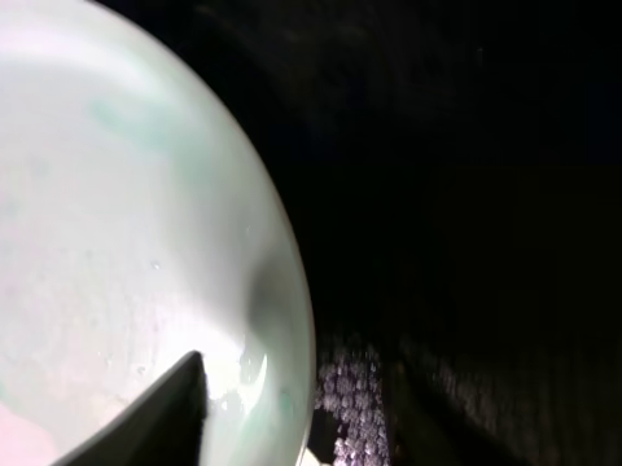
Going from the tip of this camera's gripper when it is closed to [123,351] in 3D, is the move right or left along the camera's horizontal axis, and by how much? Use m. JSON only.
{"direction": "left", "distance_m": 0.046}

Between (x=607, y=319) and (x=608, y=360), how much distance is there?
0.034ft

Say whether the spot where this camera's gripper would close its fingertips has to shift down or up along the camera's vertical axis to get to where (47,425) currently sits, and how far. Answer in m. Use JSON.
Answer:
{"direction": "down", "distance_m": 0.023}

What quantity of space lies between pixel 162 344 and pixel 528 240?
96 millimetres

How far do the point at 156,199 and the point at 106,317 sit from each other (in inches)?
1.44

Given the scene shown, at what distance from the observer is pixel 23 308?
117 mm

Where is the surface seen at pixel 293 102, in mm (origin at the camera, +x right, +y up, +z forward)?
(-5, 33, 106)

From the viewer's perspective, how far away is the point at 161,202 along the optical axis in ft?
0.35

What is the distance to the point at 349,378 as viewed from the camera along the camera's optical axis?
0.11 metres

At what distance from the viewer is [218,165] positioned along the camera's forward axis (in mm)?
105

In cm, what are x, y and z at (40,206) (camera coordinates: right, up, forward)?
(-7.5, 0.7, 11.2)

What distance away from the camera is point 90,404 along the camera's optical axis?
0.382ft

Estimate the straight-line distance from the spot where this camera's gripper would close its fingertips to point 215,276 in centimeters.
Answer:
3.2

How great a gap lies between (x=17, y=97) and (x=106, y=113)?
0.03 m

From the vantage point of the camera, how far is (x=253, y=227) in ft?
0.35

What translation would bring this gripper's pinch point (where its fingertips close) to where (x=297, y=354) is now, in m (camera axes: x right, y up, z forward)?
(0.002, 0.003, 0.016)

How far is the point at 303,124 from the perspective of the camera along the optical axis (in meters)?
0.11

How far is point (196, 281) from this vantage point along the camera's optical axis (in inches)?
4.23

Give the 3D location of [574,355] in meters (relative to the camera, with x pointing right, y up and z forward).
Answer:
(0.064, -0.030, 0.106)

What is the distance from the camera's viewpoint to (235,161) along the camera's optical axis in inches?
4.13

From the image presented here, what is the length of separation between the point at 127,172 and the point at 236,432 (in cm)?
7.6

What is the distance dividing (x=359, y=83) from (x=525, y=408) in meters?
0.09
